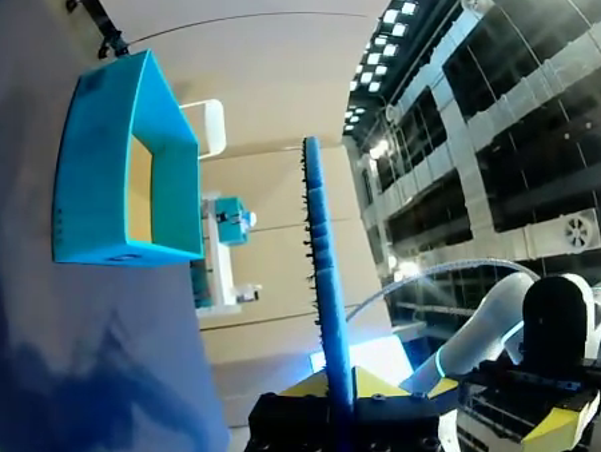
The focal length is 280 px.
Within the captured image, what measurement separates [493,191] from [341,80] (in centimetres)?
346.9

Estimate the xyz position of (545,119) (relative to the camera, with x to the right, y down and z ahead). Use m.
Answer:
(3.380, -1.702, 2.711)

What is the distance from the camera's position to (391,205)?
6.777m

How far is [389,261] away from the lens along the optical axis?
6.754 m

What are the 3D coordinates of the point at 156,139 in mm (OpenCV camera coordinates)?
(-358, -216, 611)

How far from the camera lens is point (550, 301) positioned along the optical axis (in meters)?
0.157

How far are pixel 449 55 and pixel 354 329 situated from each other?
5.084m

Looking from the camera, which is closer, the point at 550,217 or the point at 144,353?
the point at 144,353

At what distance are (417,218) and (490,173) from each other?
7.371ft

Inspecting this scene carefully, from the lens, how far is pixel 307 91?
7.506ft

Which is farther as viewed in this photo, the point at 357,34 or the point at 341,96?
the point at 341,96

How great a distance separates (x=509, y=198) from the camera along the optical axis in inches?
144.05

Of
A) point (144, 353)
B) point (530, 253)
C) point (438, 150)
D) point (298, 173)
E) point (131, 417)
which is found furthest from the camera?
point (438, 150)

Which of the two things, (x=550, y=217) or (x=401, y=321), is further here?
(x=401, y=321)

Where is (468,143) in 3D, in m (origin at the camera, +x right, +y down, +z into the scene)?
(2.901, -1.563, 4.262)

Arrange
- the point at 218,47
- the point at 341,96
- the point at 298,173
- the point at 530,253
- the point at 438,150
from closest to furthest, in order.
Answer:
the point at 218,47, the point at 341,96, the point at 298,173, the point at 530,253, the point at 438,150

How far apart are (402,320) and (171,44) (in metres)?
6.786

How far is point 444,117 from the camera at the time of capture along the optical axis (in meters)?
4.648

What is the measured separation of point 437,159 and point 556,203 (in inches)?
103.90

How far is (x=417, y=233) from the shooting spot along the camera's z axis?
6.017m

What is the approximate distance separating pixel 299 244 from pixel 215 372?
1.266 metres

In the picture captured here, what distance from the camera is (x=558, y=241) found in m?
2.738

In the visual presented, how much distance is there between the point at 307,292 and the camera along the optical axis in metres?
2.226
